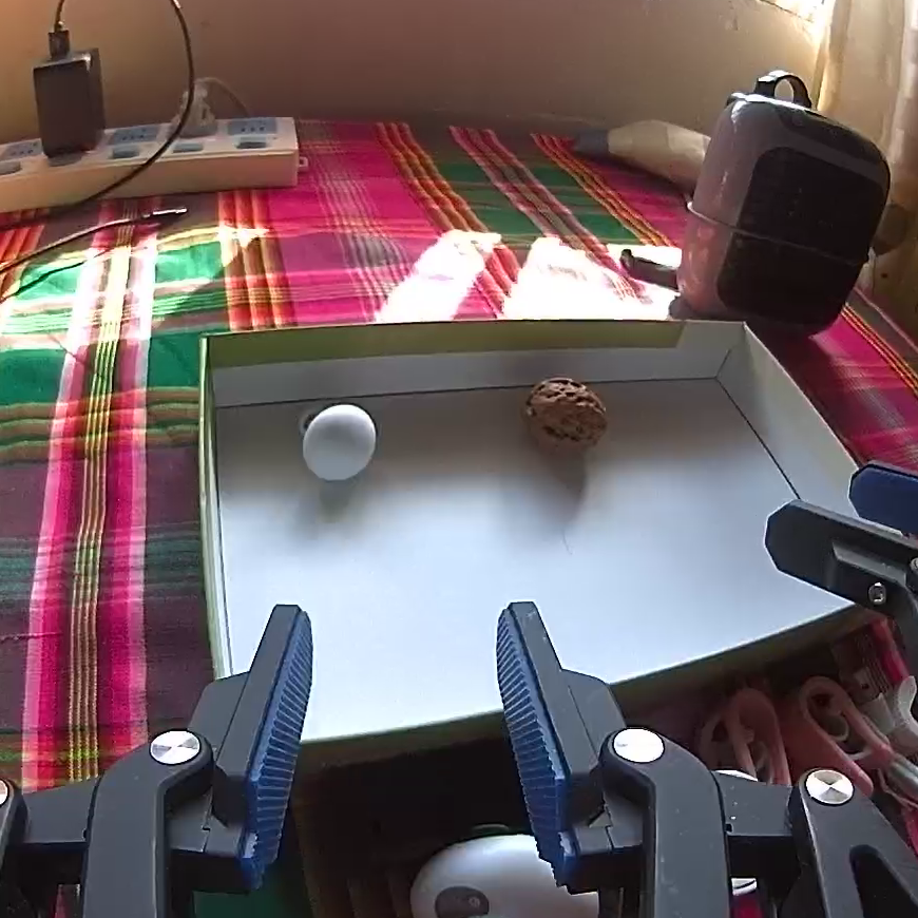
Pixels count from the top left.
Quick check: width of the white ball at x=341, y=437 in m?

0.024 m

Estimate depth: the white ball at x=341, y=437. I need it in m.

0.212 m

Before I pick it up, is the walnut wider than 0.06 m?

no

